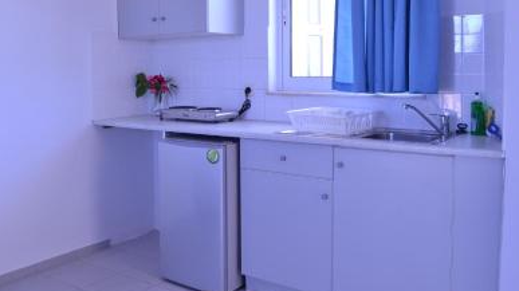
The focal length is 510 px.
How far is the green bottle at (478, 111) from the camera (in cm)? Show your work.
Endpoints: (478, 92), (478, 135)
Real size ≈ 20.3 cm
Size in pixels = 135 - 92 = 43 px
Distance from the camera = focal length × real size / size in pixels = 510 × 20.3 / 43 = 240.8 cm
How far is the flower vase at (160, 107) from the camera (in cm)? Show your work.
Endpoints: (160, 95), (160, 116)
Real size ≈ 15.6 cm
Size in pixels = 116 - 95 = 21 px
Distance from the camera = focal length × real size / size in pixels = 510 × 15.6 / 21 = 378.9 cm
